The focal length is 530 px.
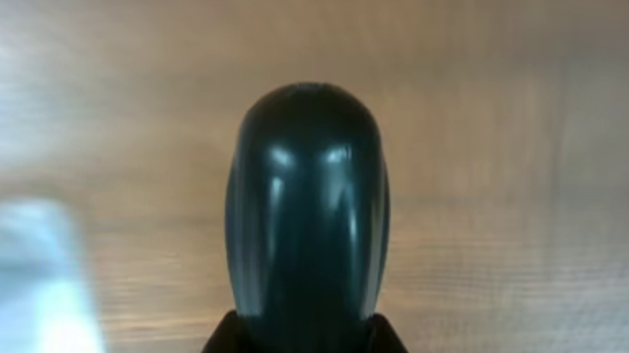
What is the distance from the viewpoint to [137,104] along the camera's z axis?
16.4cm

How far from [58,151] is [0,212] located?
0.029 metres

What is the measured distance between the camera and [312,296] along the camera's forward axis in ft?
0.250

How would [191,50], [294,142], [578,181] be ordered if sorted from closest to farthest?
1. [294,142]
2. [191,50]
3. [578,181]

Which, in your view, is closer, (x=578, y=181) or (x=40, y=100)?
(x=40, y=100)

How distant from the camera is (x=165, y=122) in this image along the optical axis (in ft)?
0.547

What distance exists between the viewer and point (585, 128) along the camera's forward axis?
0.177 metres

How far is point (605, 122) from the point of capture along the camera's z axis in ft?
0.582

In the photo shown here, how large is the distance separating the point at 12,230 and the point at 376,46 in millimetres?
133

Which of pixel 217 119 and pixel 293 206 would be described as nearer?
pixel 293 206

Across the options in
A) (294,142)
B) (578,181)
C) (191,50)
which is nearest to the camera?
(294,142)

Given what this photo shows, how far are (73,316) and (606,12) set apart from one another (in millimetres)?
204

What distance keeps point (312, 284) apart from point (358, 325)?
0.45 inches

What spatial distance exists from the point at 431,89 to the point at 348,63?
2.8 centimetres

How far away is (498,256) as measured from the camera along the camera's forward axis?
0.191 metres

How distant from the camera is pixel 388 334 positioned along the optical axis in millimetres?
83

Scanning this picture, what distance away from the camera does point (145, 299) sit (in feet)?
0.614

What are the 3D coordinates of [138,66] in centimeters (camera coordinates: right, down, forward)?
(-5.4, -3.4, 16.0)

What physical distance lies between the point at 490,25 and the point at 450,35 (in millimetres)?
13

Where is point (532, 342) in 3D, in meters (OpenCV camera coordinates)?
(0.082, 0.062, 0.204)

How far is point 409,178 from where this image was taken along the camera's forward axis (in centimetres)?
17.9

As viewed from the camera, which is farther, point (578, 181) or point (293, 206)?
point (578, 181)

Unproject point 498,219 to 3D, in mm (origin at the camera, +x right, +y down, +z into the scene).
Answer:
(64, 15, 186)
